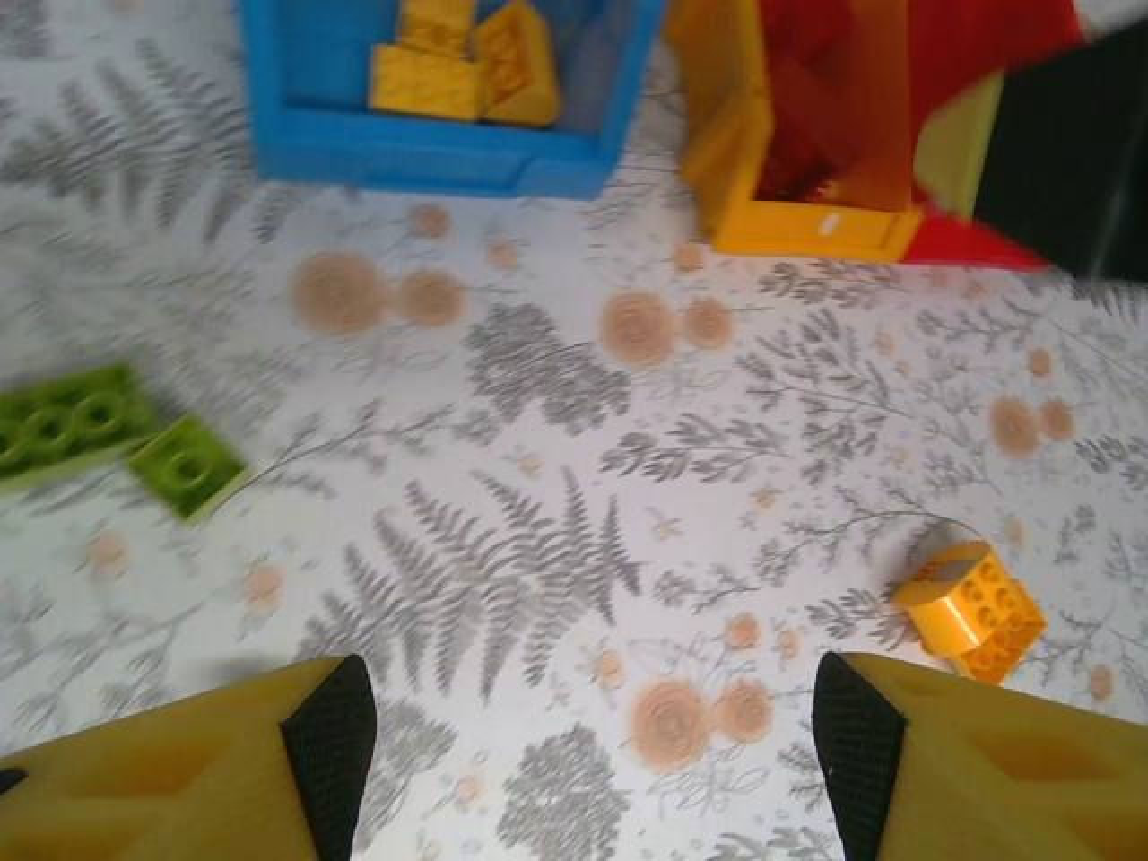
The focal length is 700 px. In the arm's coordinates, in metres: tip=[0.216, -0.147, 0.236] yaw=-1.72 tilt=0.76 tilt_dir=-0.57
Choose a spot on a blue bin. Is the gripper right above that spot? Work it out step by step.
Blue bin: at (433, 160)
Where the gripper would land: (404, 627)
Error right in the picture ≈ -0.002 m
Error up in the picture ≈ 0.189 m
Picture right, in the arm's axes = (cos(yaw), sin(yaw)) = (cos(-1.72), sin(-1.72)) = (-0.149, -0.989)
Picture up, in the arm's axes = (-sin(yaw), cos(yaw)) = (0.989, -0.149)
Move = error right × picture right + error up × picture up = -0.002 × (-0.149, -0.989) + 0.189 × (0.989, -0.149) = (0.187, -0.026) m
Goal = tip + move = (0.216, -0.147) + (0.187, -0.026) = (0.403, -0.173) m
Length of the move = √(0.187² + (-0.026)²) = 0.189 m
Lined up (within 0.02 m)? 0.189 ≥ 0.02, so no
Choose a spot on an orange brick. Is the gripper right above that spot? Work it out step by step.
Orange brick: at (973, 612)
Where the gripper would land: (404, 627)
Error right in the picture ≈ 0.276 m
Error up in the picture ≈ 0.000 m
Picture right, in the arm's axes = (cos(yaw), sin(yaw)) = (cos(-1.72), sin(-1.72)) = (-0.149, -0.989)
Picture up, in the arm's axes = (-sin(yaw), cos(yaw)) = (0.989, -0.149)
Move = error right × picture right + error up × picture up = 0.276 × (-0.149, -0.989) + 0.000 × (0.989, -0.149) = (-0.041, -0.273) m
Goal = tip + move = (0.216, -0.147) + (-0.041, -0.273) = (0.175, -0.420) m
Length of the move = √((-0.041)² + (-0.273)²) = 0.276 m
Lined up (within 0.02 m)? 0.276 ≥ 0.02, so no
